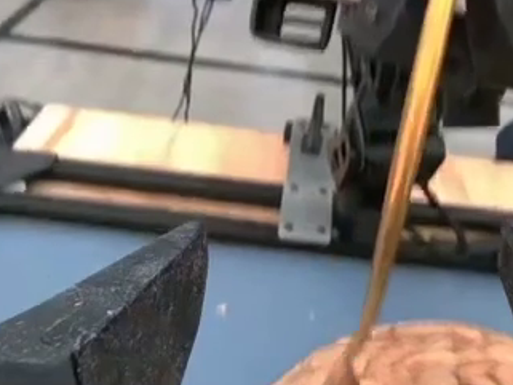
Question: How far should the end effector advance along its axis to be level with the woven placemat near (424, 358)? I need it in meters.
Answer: 0.238 m

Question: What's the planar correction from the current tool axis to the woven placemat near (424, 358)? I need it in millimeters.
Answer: Right: 78 mm, down: 232 mm

